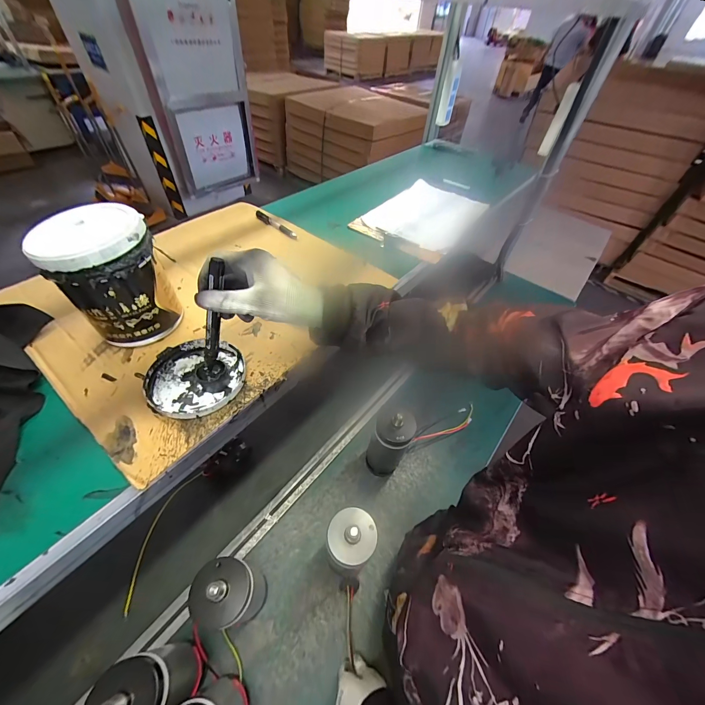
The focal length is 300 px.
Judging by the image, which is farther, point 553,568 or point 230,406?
point 230,406

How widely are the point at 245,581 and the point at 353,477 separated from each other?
1.081ft

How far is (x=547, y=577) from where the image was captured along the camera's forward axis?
0.232 metres

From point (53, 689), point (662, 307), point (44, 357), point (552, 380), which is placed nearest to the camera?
point (662, 307)

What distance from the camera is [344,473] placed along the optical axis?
73.5cm

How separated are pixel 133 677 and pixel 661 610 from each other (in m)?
0.541

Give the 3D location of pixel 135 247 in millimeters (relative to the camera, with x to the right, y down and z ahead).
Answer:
(-259, -126, 363)

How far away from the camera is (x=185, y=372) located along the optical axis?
0.405 metres

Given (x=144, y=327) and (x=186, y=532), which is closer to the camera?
(x=144, y=327)

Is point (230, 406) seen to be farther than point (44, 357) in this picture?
No

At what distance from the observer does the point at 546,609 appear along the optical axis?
210mm

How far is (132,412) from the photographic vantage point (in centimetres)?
36.8

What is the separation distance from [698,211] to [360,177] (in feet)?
7.055

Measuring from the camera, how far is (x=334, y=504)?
700 millimetres

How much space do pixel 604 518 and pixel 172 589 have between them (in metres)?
0.720

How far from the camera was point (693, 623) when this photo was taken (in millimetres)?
149

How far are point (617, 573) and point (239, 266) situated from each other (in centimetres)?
38.9

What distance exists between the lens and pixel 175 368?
412 mm

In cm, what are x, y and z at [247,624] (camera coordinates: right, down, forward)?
(-19.0, 49.4, 55.1)

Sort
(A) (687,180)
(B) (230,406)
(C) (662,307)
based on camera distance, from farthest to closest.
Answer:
(A) (687,180), (B) (230,406), (C) (662,307)

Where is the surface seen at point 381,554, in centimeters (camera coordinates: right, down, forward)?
(6.0, 42.3, 63.5)

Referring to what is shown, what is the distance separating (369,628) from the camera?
0.558m

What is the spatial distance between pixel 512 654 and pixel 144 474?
0.355 metres
